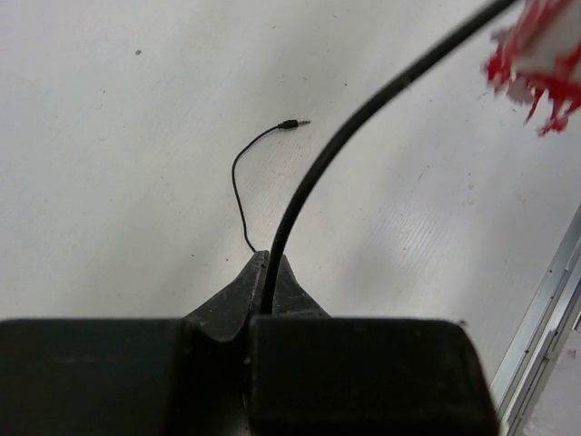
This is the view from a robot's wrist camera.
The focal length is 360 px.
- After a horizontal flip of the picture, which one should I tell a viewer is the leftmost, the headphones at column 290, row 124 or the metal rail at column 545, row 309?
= the metal rail
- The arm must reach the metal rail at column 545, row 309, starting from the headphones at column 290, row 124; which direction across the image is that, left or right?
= right
